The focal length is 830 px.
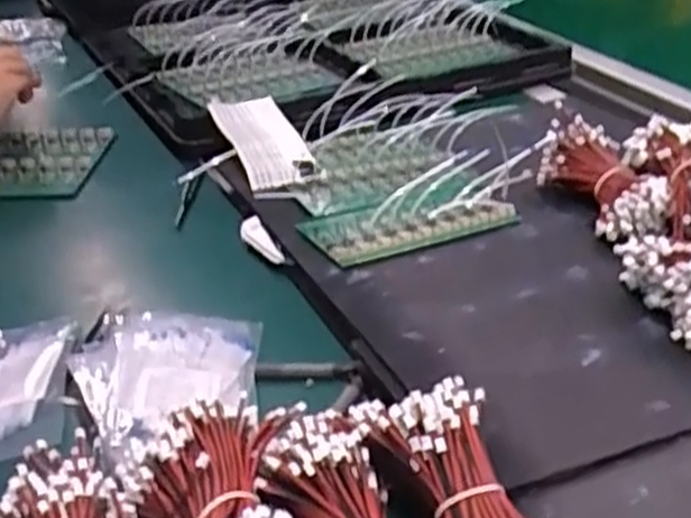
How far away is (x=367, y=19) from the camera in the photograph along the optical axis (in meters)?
1.154

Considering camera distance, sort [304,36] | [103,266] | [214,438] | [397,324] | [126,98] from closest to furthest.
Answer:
1. [214,438]
2. [397,324]
3. [103,266]
4. [126,98]
5. [304,36]

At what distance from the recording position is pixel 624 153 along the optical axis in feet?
2.520

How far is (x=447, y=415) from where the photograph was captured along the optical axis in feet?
1.523

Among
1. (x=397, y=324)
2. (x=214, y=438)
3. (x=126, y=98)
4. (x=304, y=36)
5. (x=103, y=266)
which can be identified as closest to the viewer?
(x=214, y=438)

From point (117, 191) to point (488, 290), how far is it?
37.4 cm

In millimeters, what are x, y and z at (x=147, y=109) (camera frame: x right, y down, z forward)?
(-231, -175, 973)

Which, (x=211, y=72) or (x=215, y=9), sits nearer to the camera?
(x=211, y=72)

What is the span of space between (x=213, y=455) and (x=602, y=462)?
0.237 meters

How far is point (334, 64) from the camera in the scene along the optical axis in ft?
3.558

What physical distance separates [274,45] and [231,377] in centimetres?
61.3

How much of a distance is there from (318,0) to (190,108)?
1.706ft

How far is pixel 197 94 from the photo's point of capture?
1027 millimetres

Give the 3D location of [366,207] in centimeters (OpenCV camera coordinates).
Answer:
(1.9, -4.6, 74.7)

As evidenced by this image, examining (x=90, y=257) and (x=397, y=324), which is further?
(x=90, y=257)

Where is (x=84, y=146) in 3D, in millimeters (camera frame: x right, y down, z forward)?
(-283, -122, 905)

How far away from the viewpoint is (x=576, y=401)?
0.547 m

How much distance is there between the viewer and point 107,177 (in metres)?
0.830

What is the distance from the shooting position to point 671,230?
0.685m

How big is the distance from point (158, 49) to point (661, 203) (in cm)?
68.8

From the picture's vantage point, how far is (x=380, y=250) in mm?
692

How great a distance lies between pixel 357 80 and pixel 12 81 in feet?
1.155

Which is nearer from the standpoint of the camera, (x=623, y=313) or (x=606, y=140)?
(x=623, y=313)
